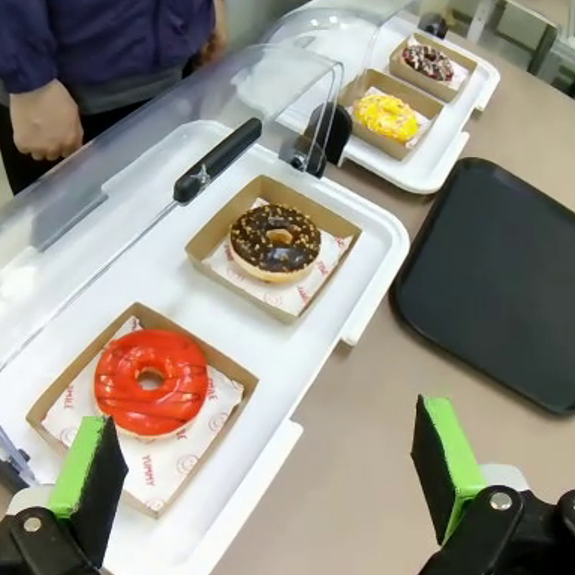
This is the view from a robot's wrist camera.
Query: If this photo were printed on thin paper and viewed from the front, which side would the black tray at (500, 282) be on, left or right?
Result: Right.
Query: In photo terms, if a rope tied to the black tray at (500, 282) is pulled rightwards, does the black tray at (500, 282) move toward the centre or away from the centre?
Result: Away from the centre.
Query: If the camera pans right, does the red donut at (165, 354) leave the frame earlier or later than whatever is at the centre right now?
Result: Earlier.
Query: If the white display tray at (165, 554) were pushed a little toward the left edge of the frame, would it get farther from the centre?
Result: Yes.
